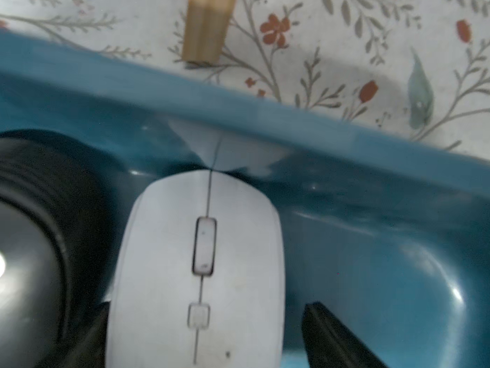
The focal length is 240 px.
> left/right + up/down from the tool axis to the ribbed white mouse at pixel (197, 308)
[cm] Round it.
left: 1 centimeter, up: 2 centimeters
